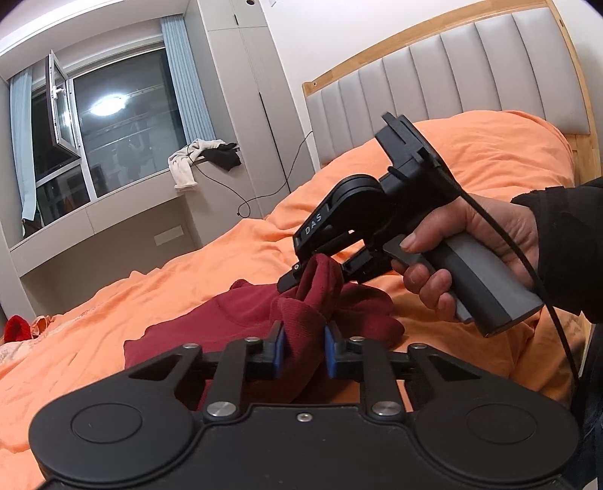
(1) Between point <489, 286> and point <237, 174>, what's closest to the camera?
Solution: point <489, 286>
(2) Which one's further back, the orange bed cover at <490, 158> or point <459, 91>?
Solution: point <459, 91>
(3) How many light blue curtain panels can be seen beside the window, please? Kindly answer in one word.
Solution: Two
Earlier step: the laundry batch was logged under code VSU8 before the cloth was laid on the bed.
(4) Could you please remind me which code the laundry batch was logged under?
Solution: Code VSU8
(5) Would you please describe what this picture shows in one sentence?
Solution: In a bedroom, a person is using a black handheld gripper on a dark red cloth lying on an orange bed, with another gripper in the foreground.
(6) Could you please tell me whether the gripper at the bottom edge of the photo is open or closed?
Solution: Its two jaws are apart, so it is open.
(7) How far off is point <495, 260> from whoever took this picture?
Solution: 16.8 cm
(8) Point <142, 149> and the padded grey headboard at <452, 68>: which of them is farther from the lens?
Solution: point <142, 149>
